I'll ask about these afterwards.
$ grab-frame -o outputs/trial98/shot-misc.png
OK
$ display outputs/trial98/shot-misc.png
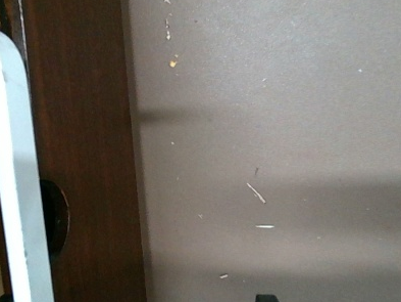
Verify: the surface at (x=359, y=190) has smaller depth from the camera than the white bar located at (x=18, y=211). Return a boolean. False
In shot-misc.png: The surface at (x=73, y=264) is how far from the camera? 19.0 centimeters
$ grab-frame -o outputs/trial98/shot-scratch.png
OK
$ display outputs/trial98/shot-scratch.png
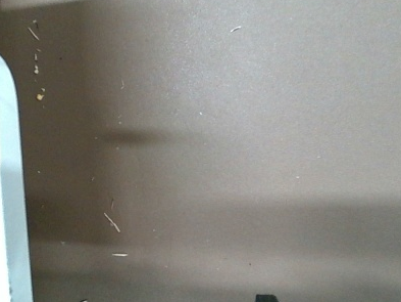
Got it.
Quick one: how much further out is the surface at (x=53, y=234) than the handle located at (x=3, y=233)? 16.3 centimeters
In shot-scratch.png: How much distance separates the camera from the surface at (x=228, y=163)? 25.1 centimeters
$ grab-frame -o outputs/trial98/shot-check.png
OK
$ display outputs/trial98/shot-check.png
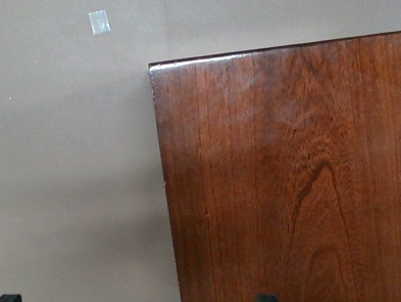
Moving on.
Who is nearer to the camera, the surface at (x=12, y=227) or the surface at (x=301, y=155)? The surface at (x=301, y=155)
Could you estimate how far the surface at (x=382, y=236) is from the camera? 41.7 centimeters
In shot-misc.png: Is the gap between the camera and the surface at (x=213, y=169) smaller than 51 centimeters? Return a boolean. True
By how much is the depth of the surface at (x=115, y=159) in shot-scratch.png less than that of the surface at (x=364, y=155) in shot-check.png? 13.6 centimeters
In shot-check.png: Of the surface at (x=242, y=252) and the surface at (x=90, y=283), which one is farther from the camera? The surface at (x=90, y=283)
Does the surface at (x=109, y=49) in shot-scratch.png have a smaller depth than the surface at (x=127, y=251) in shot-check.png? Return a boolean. True
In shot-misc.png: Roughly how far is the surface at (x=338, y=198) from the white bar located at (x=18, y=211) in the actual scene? 18.9 centimeters
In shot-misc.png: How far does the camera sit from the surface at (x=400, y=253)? 24.3 centimeters
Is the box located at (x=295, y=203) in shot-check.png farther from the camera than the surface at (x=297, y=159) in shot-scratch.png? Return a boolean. True
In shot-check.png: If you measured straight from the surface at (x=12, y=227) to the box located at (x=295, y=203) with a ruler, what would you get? 41.4 centimeters
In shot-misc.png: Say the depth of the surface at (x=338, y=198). 24.8 centimeters
